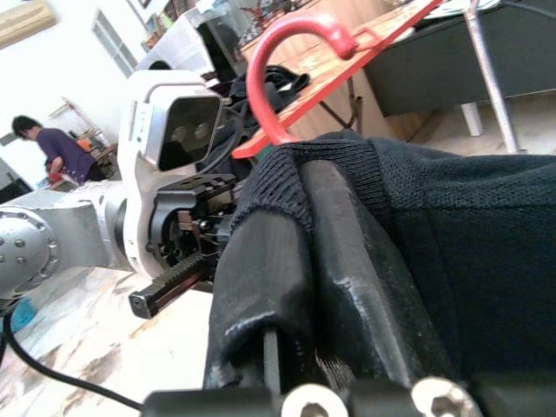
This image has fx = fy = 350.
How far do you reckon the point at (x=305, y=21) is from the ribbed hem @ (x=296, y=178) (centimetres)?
5.2 centimetres or so.
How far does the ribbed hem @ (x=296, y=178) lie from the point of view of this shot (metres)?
0.078 metres, roughly.
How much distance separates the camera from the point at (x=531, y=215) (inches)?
It's about 3.2 inches away.
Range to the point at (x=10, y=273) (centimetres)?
Close to 21.2 centimetres.
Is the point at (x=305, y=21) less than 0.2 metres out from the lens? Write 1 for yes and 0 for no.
1
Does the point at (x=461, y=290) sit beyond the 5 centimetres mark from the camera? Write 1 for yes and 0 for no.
1
